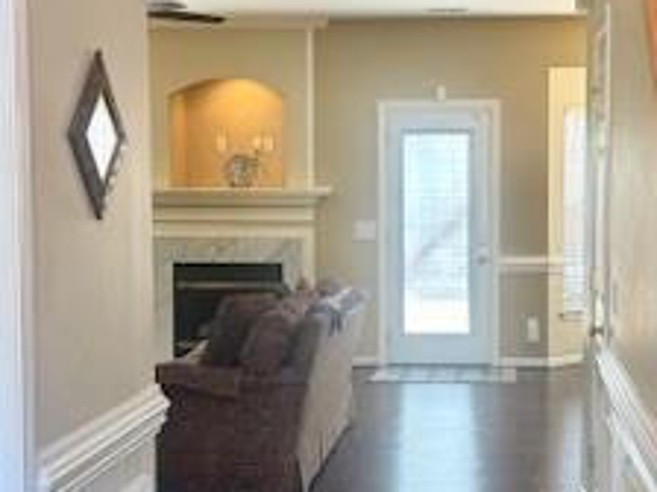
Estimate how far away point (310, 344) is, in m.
5.324
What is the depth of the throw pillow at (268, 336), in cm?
520.1
